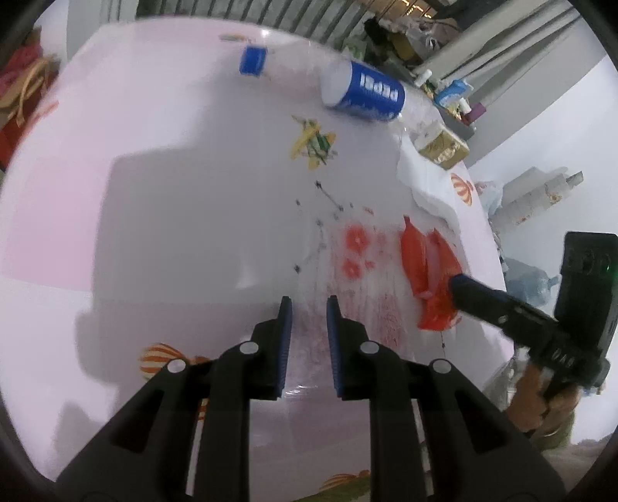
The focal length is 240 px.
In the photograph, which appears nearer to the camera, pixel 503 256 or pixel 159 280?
pixel 159 280

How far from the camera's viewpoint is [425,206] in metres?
0.238

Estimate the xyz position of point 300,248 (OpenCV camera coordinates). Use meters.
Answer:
(-0.007, 0.002, 0.148)

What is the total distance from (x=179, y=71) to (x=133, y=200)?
16.0 centimetres

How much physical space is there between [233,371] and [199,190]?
110mm

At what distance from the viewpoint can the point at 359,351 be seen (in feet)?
0.238

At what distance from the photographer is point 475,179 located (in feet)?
4.272

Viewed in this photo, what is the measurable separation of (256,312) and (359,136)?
0.678ft

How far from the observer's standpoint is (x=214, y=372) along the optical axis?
0.201 ft

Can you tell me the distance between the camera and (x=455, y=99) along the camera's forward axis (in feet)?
2.618

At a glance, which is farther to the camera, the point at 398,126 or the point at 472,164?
the point at 472,164

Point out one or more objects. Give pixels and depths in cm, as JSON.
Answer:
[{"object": "yellow-green scrap", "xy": [315, 143], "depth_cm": 19.6}, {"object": "pink table", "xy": [155, 162], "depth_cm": 12.4}, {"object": "orange wrapper", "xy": [422, 268], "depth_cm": 17.2}, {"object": "gold carton", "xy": [444, 149], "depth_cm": 27.6}, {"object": "Pepsi bottle", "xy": [363, 91], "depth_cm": 20.2}]

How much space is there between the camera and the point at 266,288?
0.422 feet

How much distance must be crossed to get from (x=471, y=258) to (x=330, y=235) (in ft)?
0.688

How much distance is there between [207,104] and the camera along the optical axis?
161 millimetres

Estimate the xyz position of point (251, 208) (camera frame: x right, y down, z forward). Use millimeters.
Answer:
(-37, -23, 144)

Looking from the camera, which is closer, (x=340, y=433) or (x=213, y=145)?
(x=340, y=433)

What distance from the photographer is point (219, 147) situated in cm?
15.0
